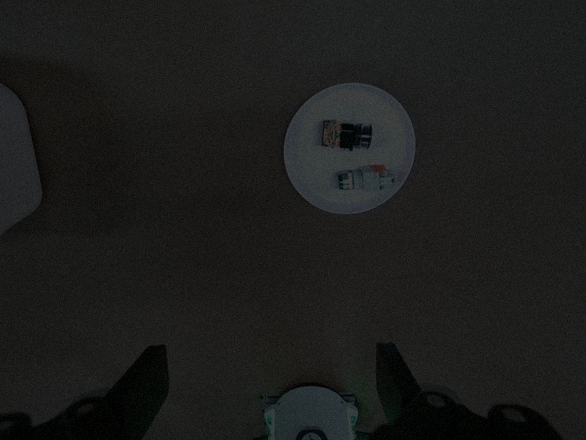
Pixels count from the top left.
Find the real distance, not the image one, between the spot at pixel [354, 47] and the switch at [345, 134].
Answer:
11.2 centimeters
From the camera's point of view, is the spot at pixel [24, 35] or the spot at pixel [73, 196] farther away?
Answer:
the spot at pixel [73, 196]
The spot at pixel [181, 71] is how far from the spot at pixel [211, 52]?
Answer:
4.7 centimeters
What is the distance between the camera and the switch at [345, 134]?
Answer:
46.6 centimeters
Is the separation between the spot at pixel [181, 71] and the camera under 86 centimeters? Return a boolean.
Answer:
true
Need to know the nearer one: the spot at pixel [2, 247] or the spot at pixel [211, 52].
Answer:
the spot at pixel [211, 52]
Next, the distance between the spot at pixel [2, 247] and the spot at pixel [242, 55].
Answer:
49.8 centimeters
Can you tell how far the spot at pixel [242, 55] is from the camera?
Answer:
46.2 centimeters
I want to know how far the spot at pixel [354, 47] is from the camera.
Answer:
45.7 centimeters
